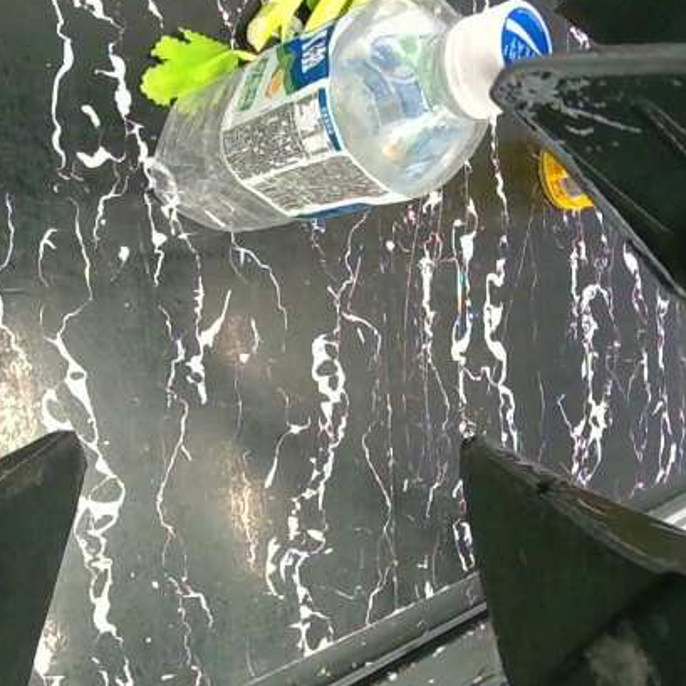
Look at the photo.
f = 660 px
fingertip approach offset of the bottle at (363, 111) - 11.7cm
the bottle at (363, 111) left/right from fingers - Right by 3.0cm
